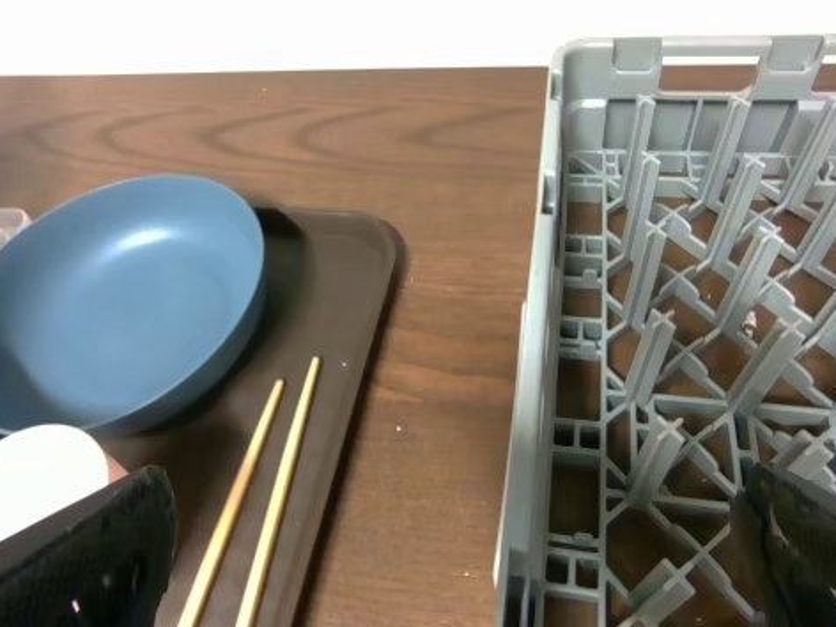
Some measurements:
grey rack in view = yes
